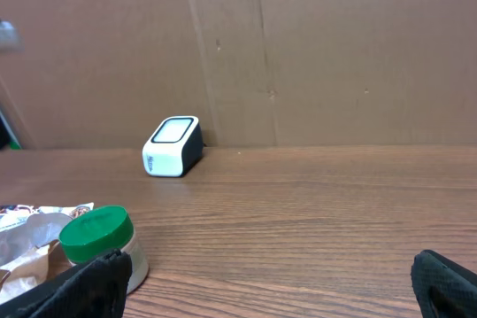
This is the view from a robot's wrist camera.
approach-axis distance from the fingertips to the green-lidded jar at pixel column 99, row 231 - 0.163 meters
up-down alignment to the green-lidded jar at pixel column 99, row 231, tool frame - down: 0.120 meters
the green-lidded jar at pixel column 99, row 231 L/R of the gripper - left
